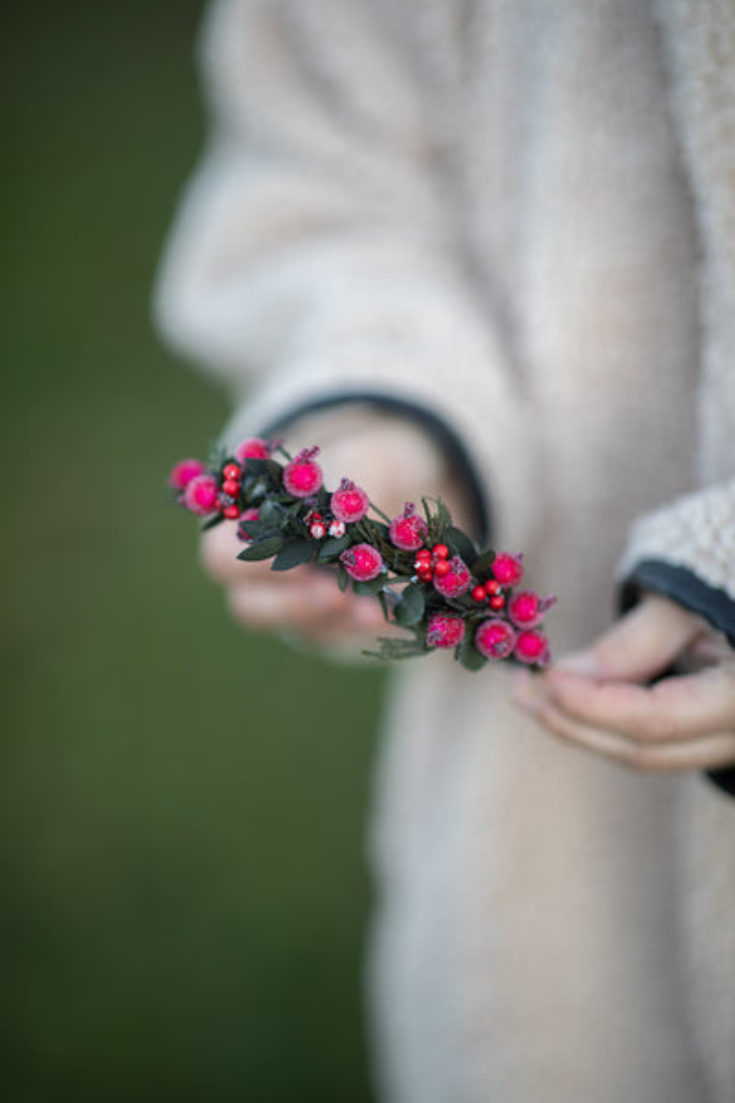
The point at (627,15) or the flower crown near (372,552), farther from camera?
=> point at (627,15)
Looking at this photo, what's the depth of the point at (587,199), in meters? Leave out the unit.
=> 0.562
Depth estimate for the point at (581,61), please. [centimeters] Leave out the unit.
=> 53.2
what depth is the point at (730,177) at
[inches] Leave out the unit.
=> 18.8
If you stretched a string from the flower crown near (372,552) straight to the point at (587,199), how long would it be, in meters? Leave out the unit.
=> 0.287
